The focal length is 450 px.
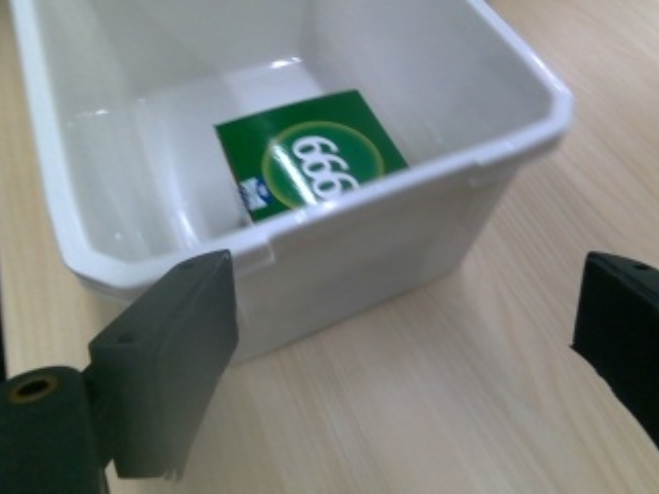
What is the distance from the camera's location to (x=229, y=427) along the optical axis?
224mm

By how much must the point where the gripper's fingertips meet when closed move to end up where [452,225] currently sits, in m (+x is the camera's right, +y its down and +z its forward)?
(0.036, -0.016, 0.082)

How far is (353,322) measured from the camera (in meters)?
0.251

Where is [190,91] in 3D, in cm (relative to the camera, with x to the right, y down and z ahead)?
(-9.8, -11.1, 32.6)

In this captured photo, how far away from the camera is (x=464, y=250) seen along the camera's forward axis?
235 millimetres

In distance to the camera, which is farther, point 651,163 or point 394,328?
point 651,163

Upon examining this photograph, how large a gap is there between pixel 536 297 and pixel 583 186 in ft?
0.322

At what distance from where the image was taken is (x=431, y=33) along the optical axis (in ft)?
0.719

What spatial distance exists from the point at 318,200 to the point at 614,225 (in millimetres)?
211

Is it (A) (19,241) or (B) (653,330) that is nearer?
(B) (653,330)

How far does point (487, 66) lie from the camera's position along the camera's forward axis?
0.193 metres

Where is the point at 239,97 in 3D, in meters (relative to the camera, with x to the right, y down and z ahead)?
(-0.064, -0.109, 0.331)

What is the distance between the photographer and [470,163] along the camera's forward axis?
0.474ft

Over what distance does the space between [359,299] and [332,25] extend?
19.4cm

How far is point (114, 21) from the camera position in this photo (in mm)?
273

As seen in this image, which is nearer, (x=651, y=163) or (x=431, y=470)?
(x=431, y=470)

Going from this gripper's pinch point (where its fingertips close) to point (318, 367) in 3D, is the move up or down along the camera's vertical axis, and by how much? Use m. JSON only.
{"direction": "down", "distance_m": 0.057}

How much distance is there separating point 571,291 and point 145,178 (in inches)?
10.53

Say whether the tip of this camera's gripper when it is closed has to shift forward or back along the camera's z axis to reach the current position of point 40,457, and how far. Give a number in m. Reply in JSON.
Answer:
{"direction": "back", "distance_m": 0.058}

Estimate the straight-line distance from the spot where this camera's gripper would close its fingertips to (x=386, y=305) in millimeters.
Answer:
148

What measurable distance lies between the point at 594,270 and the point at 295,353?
0.582 feet

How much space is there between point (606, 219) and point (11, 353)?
0.358m

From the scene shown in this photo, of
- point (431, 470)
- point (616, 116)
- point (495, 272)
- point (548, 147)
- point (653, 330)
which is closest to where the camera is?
point (653, 330)

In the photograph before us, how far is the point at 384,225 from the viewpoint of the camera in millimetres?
164

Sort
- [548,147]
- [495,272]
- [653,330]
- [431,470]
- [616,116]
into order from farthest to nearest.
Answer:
[616,116] > [495,272] > [431,470] > [548,147] > [653,330]

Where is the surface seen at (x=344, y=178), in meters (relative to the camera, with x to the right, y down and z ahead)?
(0.007, -0.031, 0.202)

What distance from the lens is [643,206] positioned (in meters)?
0.287
